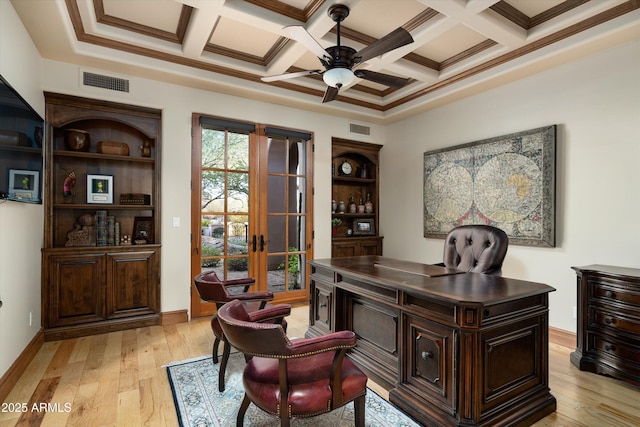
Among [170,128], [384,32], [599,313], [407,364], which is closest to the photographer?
[407,364]

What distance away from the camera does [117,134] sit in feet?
13.1

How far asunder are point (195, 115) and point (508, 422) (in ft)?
13.9

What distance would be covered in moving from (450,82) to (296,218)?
279 centimetres

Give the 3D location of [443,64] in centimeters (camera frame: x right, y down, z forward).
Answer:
(153, -185, 402)

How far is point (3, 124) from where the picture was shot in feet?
6.74

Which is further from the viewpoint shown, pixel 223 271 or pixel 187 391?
pixel 223 271

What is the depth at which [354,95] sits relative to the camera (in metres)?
4.84

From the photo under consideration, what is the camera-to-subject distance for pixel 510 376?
1.95 m

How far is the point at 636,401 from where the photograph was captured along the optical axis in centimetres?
230

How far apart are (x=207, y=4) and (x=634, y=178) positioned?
4007 millimetres

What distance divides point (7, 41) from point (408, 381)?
370cm

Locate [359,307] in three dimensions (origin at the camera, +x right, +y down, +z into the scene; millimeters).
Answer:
(339, 807, 2783)

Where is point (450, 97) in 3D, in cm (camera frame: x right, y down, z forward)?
(177, -157, 439)

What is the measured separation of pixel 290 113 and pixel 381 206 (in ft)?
7.51

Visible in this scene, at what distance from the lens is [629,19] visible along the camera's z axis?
269cm

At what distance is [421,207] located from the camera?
5031mm

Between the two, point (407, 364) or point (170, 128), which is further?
point (170, 128)

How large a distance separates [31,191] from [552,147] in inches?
192

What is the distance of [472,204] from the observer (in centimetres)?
422

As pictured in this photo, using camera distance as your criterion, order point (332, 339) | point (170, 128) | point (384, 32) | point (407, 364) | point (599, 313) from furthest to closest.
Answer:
point (170, 128) → point (384, 32) → point (599, 313) → point (407, 364) → point (332, 339)

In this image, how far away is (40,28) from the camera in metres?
2.80
